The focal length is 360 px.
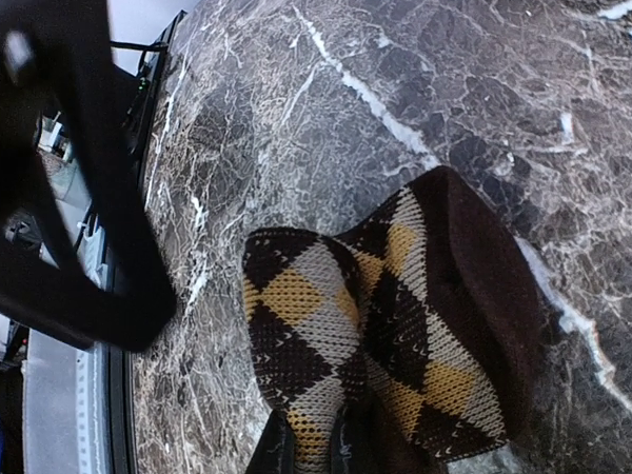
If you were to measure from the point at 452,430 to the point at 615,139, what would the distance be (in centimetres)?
9.3

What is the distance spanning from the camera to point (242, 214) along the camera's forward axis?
17.3 cm

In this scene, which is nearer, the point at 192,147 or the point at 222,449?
the point at 222,449

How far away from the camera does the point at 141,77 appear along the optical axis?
384mm

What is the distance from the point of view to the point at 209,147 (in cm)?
22.0

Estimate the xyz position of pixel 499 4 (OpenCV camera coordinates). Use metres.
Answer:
(0.075, -0.095, 0.113)

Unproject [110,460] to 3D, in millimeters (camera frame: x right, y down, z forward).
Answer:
(-148, 160, 195)

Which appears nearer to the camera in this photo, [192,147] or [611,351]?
[611,351]

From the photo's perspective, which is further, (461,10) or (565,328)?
(461,10)

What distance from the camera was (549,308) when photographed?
79 millimetres

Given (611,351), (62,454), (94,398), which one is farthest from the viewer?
(62,454)

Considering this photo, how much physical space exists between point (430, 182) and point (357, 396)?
0.06 meters

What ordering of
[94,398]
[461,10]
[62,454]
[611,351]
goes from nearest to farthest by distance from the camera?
1. [611,351]
2. [461,10]
3. [94,398]
4. [62,454]

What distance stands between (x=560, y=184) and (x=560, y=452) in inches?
2.82

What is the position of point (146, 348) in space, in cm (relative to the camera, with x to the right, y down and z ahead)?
(-3.7, 2.4, 7.1)

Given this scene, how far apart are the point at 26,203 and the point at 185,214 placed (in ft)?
0.37

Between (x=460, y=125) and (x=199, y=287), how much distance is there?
14.2 cm

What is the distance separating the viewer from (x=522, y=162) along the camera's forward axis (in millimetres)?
95

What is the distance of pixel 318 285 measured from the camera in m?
0.09

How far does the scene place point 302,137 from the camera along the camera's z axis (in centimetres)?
16.2

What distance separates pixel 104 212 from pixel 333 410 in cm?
6.8

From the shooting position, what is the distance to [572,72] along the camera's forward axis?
8.9cm

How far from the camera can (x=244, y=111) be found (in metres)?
0.21
